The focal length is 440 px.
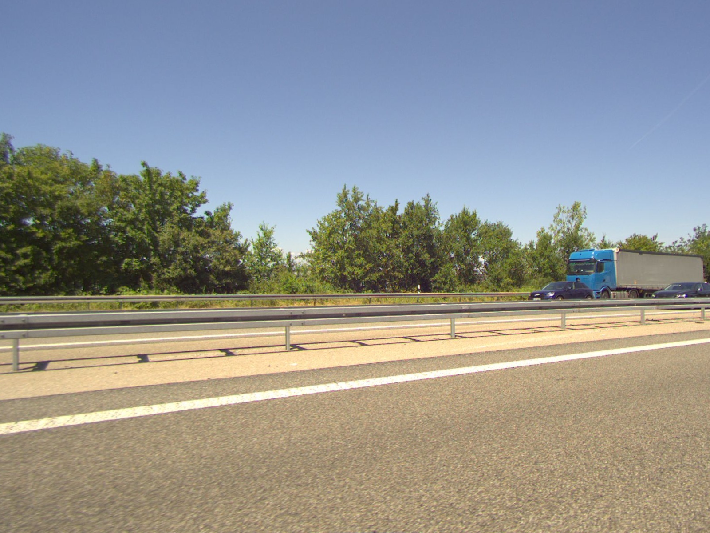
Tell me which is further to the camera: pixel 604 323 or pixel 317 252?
pixel 317 252

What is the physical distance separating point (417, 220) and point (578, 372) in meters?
30.9

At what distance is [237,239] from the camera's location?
32162 millimetres

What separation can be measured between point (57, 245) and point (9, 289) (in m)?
3.07

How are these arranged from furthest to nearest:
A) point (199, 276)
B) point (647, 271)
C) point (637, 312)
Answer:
point (647, 271)
point (199, 276)
point (637, 312)

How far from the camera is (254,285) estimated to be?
96.5 feet

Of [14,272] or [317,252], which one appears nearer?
[14,272]

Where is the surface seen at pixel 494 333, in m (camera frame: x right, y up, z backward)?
(3.27, -1.50, -10.05)

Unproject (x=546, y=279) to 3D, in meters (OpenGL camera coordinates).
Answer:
(18.82, -1.23, -42.19)

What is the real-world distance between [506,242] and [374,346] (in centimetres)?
3814

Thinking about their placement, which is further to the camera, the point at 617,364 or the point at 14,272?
the point at 14,272

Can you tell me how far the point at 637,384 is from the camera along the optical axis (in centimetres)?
570

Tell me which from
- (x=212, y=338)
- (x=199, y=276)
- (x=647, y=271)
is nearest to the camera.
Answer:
(x=212, y=338)

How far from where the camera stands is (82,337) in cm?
918

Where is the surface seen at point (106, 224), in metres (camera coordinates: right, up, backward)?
(-14.88, 2.40, -27.01)

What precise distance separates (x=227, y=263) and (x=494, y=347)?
23484mm

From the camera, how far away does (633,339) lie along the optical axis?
9418mm

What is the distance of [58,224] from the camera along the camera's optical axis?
999 inches

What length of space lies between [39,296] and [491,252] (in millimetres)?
34570

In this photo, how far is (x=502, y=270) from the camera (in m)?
40.0

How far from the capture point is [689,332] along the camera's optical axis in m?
10.6

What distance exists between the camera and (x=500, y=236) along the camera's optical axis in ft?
144

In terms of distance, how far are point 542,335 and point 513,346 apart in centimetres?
190
